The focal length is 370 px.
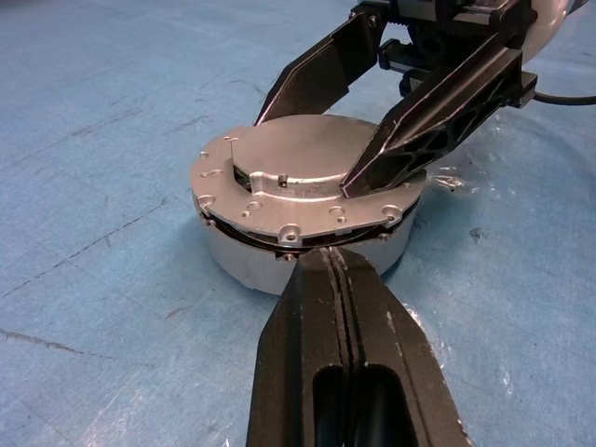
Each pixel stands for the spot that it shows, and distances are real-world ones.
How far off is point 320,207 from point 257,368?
0.069 m

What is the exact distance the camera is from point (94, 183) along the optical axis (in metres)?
0.182

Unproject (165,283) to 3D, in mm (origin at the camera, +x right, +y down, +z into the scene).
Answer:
(-53, 23, 145)

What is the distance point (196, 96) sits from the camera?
0.248m

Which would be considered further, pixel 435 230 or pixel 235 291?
pixel 435 230

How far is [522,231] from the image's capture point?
6.96 inches

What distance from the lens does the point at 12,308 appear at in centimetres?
13.4

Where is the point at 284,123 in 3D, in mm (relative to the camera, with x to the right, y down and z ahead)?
(-6, -43, 154)

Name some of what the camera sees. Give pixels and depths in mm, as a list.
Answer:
- housing [252,265]: 128 mm
- lid [298,176]: 125 mm

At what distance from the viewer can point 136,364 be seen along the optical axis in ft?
0.411

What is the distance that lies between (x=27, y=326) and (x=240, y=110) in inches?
6.55

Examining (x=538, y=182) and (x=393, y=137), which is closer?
(x=393, y=137)

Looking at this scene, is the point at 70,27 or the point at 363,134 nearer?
the point at 363,134

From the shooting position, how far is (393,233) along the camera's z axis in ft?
0.414

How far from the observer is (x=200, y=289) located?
0.144 meters

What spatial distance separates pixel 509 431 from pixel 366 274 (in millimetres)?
83

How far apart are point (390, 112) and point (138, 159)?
0.456 feet

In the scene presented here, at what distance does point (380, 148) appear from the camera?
0.117m
